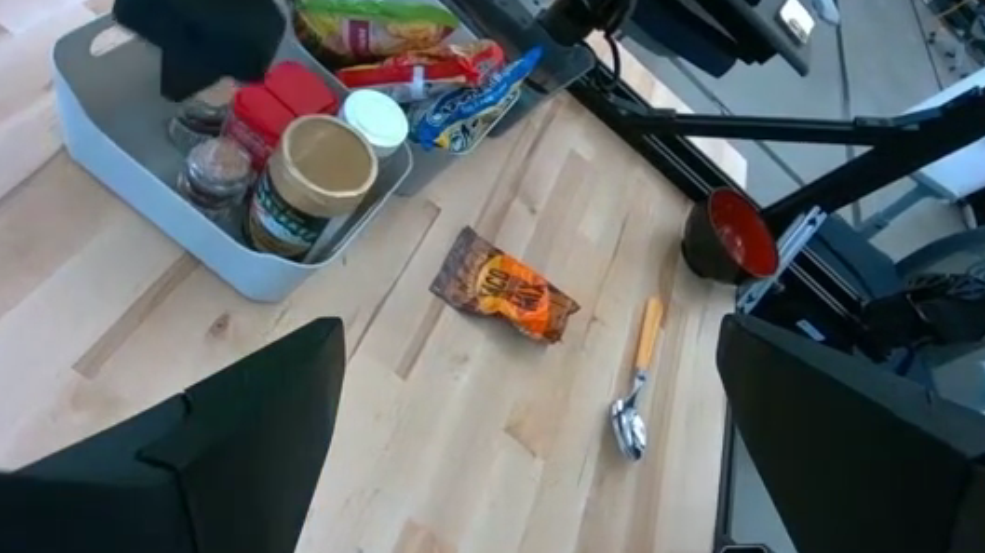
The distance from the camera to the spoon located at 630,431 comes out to 51.6 cm.
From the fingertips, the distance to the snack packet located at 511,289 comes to 40.5 cm.
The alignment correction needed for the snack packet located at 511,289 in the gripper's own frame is 1.6 cm to the right and 16.3 cm down.
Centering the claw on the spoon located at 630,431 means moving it 11.9 cm to the right and 27.9 cm down.
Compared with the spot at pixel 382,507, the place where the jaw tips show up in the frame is higher.
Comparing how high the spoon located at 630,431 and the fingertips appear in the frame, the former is lower.
